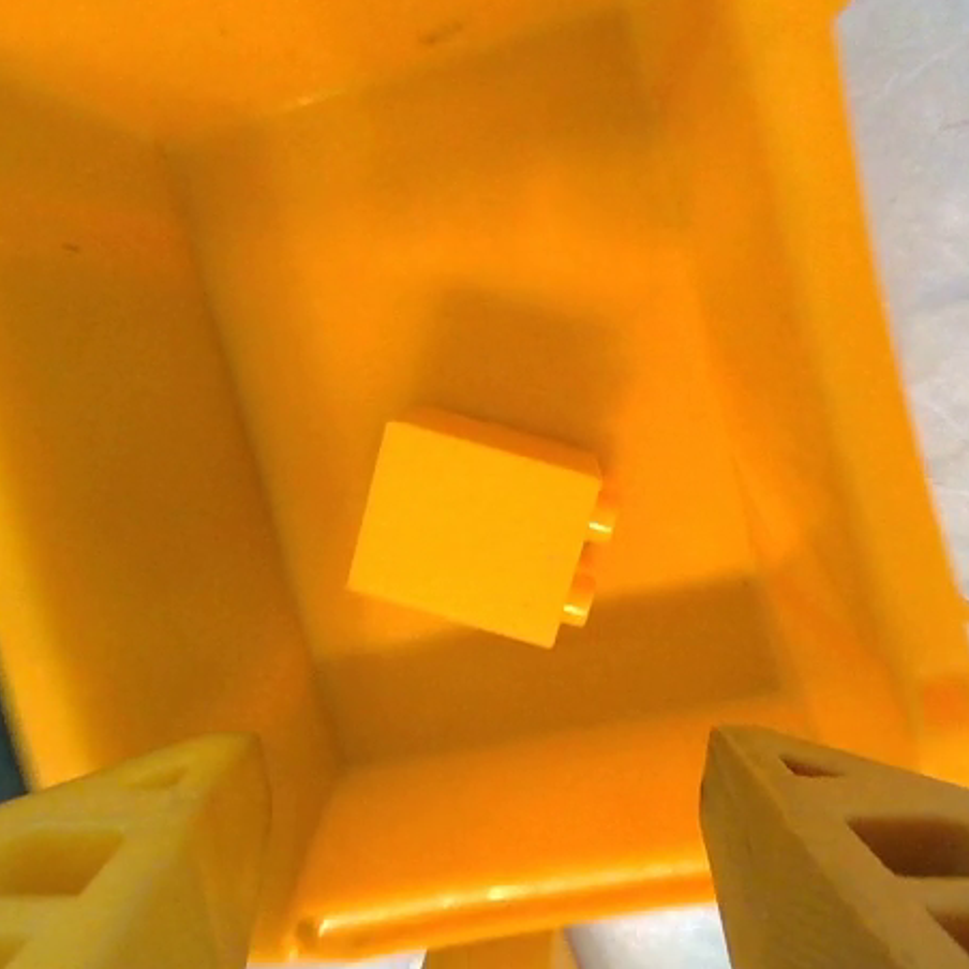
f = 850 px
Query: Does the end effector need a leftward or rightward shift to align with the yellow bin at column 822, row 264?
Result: right
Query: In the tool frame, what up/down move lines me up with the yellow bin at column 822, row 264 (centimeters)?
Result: up: 5.1 centimeters
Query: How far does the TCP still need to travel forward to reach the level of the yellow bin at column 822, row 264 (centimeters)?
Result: about 2.4 centimeters
